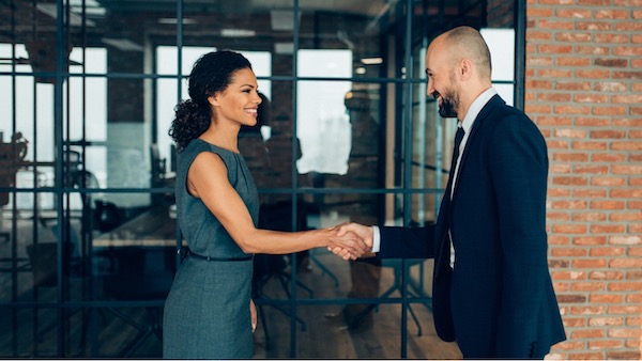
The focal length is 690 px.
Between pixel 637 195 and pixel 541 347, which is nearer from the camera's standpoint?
pixel 541 347

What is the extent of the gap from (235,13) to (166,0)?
41.3 inches

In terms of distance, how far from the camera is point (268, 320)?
6059 millimetres

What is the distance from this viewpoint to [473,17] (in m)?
5.38

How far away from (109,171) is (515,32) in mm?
8161

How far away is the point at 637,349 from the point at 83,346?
3801mm

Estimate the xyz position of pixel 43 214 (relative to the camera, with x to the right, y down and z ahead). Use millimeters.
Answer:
(-3941, 478, 9836)

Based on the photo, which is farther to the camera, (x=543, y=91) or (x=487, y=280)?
(x=543, y=91)

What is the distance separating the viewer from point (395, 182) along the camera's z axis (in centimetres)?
1025

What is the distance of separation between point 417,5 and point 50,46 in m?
4.91

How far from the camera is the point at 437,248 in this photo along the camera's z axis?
2211 mm

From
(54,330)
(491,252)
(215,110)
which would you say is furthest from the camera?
(54,330)

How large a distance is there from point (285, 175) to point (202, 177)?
26.8 feet

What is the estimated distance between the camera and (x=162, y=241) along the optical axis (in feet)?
21.4

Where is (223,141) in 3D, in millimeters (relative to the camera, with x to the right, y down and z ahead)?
(-337, -135, 2389)

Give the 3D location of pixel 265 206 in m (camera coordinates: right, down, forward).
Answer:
(-0.65, 0.31, 8.16)

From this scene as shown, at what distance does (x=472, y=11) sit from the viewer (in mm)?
5559

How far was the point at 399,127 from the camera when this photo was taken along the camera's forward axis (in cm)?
1024

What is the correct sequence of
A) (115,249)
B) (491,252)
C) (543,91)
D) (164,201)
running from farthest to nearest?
(164,201) → (115,249) → (543,91) → (491,252)

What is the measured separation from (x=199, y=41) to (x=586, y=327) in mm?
7813

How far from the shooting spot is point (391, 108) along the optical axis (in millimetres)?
10516

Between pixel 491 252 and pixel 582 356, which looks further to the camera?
pixel 582 356

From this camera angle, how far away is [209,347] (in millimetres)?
2332
